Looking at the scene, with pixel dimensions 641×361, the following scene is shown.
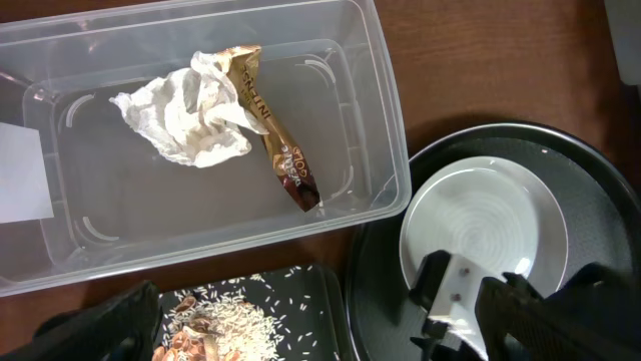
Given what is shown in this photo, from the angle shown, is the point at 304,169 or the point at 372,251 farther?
the point at 372,251

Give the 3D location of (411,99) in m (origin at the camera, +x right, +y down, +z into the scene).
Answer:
(0.100, -0.091, 0.361)

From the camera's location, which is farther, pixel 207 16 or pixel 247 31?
pixel 247 31

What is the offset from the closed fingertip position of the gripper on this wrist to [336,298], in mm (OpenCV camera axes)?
(16, 88, 243)

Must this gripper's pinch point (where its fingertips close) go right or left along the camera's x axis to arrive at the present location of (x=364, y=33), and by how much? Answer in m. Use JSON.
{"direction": "right", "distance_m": 0.036}

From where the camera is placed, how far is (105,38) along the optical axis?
258 millimetres

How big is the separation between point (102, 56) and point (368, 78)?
0.23 m

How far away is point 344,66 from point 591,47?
11.91 inches

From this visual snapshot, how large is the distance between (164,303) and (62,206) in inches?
5.48

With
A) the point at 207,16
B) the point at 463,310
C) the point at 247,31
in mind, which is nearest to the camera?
the point at 463,310

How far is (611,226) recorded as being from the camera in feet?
1.22

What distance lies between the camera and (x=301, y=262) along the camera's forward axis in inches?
13.47

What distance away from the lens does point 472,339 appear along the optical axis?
22.4 cm

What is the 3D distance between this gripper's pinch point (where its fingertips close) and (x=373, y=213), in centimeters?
16.1

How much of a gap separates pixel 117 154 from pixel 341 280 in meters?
0.26

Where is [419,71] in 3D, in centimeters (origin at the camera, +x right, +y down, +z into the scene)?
(10.9, -12.3, 36.3)

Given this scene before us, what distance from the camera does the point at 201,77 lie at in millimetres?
293

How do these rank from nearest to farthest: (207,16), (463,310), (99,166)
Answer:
(463,310) → (207,16) → (99,166)

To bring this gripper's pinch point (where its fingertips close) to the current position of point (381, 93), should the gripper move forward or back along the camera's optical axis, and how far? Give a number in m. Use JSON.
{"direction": "forward", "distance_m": 0.160}

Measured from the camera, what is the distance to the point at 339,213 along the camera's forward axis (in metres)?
0.31

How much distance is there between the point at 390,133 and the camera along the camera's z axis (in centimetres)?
25.3

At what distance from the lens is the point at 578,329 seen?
64mm

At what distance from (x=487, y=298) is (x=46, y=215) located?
0.35 m

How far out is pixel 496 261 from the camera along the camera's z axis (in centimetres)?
35.7

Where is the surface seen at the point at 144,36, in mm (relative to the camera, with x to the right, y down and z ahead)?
(-147, -120, 268)

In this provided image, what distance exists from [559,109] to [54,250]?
56.1cm

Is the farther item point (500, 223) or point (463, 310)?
point (500, 223)
